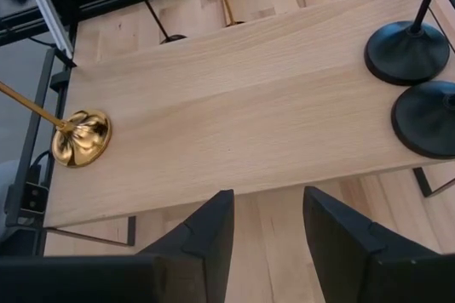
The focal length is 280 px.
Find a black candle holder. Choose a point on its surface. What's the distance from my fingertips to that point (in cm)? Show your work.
Where the fingertips would meet: pixel (271, 198), depth ≈ 10.9 cm
Black candle holder: pixel (406, 50), depth ≈ 23.9 cm
Ahead = object depth - fingertip depth = 23.9 - 10.9 = 13.0 cm
Right of the fingertips ≈ 13.1 cm
Down from the fingertips ≈ -10.6 cm
Total distance = sqrt(ahead^2 + right^2 + down^2) = sqrt(13.0^2 + 13.1^2 + (-10.6)^2) = 21.3 cm
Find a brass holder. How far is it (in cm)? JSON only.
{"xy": [81, 138], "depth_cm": 27.7}
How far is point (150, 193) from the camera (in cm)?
25.7
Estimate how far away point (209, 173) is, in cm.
25.3
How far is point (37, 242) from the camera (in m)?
0.420
